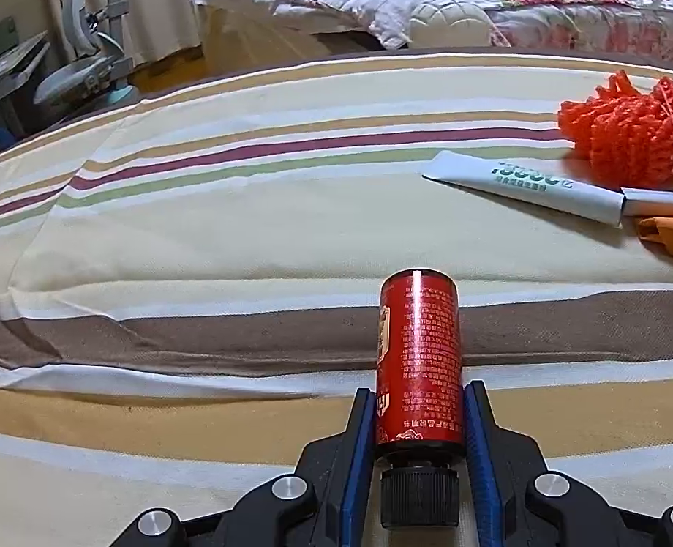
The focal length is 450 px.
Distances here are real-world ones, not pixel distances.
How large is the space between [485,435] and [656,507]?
2.52 inches

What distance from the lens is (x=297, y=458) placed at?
12.6 centimetres

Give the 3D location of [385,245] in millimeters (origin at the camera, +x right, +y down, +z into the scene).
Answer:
(19, -11, 180)

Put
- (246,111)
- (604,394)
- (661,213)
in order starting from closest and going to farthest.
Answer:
(604,394) → (661,213) → (246,111)

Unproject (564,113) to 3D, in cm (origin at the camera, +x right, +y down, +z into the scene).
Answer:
(10.7, -8.0, 18.7)

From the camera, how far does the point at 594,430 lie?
0.112 meters

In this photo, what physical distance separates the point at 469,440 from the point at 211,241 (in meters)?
0.147

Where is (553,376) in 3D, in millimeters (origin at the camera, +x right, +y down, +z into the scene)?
(68, 33, 128)

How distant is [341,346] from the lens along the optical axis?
5.93 inches

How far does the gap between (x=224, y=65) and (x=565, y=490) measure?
78.69 inches

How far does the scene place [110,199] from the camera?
24.8 centimetres

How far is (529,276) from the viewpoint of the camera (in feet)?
0.514

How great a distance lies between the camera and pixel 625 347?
0.128m

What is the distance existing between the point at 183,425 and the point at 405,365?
8.0cm

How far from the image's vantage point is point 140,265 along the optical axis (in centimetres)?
19.9

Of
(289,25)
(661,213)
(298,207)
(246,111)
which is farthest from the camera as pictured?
(289,25)

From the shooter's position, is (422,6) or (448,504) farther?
(422,6)

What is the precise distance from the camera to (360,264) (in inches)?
6.89

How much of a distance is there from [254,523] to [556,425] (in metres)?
0.093

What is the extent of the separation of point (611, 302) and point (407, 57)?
0.852ft

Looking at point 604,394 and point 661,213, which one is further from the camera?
point 661,213

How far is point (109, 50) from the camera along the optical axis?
1682 mm

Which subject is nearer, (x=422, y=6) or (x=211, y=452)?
(x=211, y=452)
